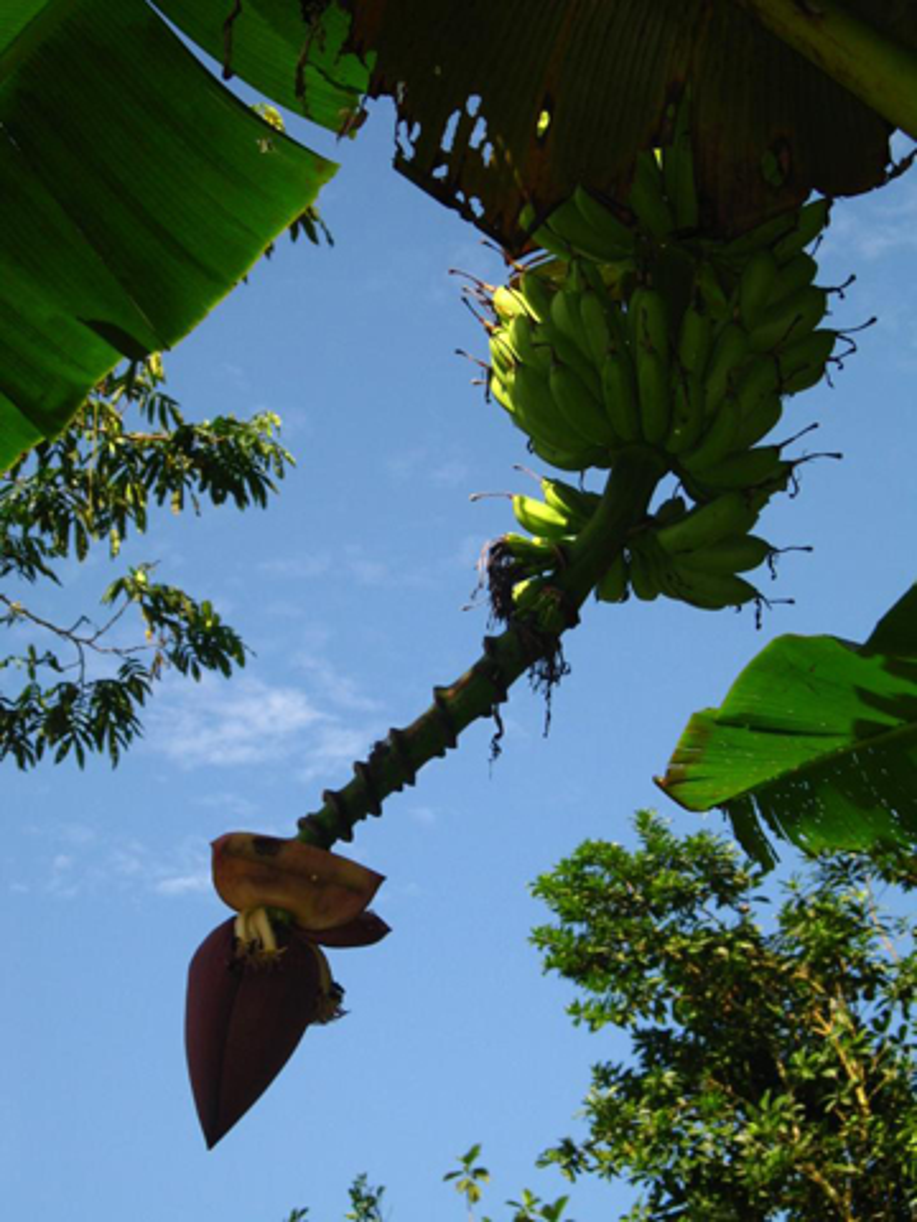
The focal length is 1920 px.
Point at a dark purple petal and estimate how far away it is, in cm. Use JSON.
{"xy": [245, 1022], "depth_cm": 148.0}
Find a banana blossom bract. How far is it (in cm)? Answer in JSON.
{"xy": [268, 966], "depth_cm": 148.8}
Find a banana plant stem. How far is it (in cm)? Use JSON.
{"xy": [487, 665], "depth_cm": 157.3}
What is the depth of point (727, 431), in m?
1.794
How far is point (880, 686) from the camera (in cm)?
222.4
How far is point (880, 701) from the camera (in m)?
2.226
